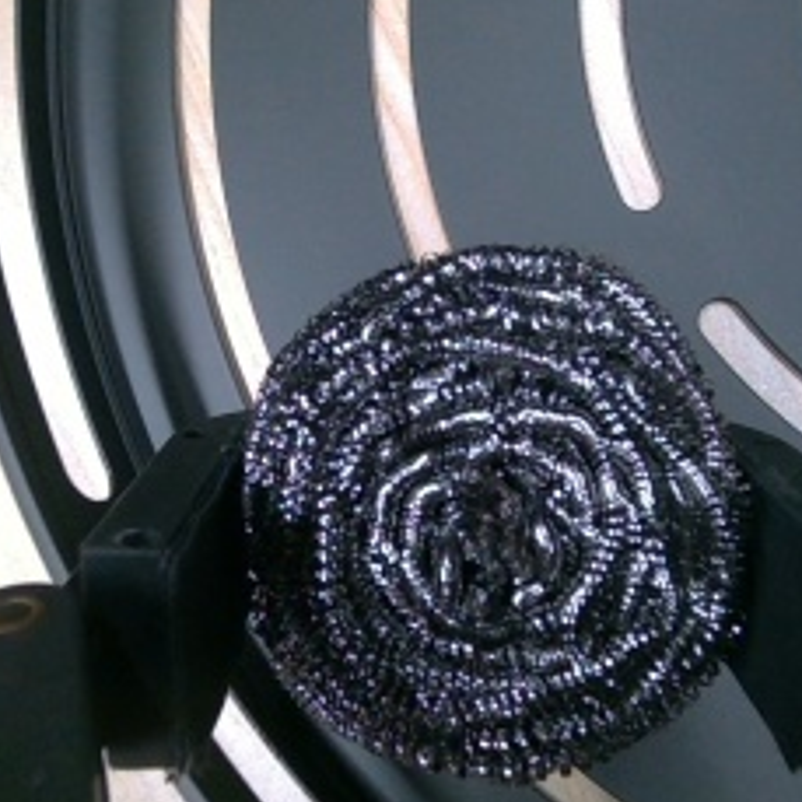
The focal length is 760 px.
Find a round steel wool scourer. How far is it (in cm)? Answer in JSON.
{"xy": [495, 488], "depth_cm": 6.5}
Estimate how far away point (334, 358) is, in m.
0.069
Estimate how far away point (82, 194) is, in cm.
15.3
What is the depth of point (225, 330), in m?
0.151
